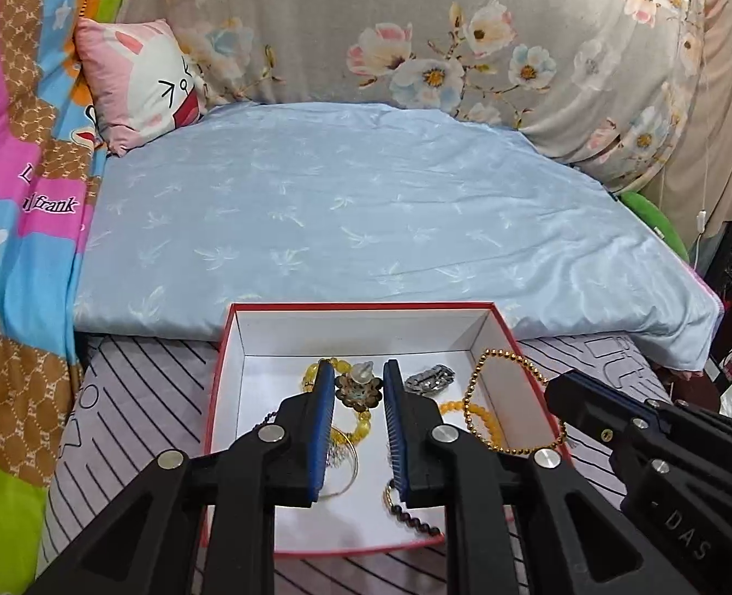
Which is the closer of the two, the spot at (433, 297) or the spot at (398, 315)?

The spot at (398, 315)

How much further from the lens than the spot at (327, 180) is the spot at (556, 63)? I need it in cm.

22.9 centimetres

The spot at (398, 315) to the spot at (433, 297), how far? I need it in cm.

6.8 centimetres

